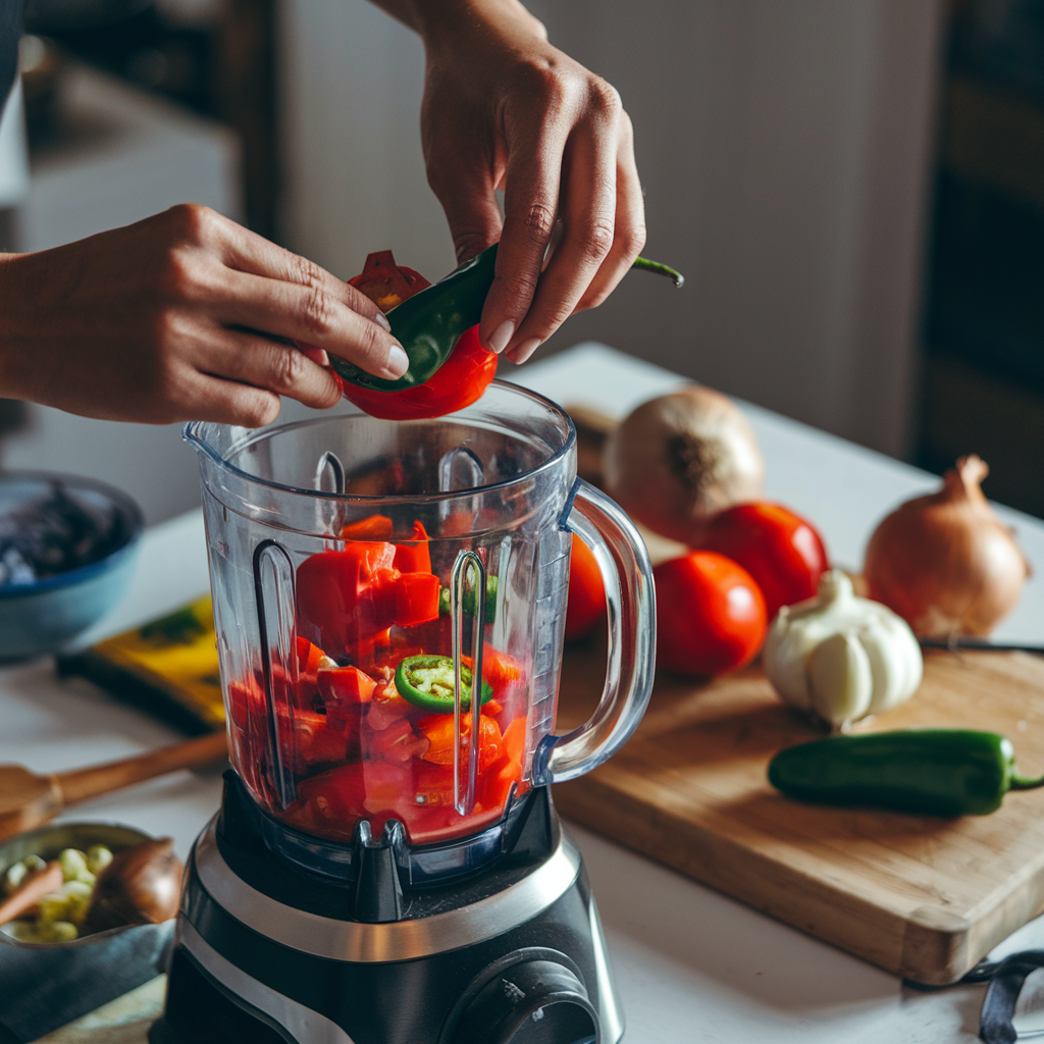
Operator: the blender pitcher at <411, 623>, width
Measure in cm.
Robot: 16.9 centimeters
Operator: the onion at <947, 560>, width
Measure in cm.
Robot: 8.7 centimeters
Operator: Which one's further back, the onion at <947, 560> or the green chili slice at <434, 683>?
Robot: The onion
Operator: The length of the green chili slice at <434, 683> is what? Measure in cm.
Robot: 3.7 centimeters
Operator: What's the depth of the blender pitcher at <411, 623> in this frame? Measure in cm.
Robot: 73.6 centimeters
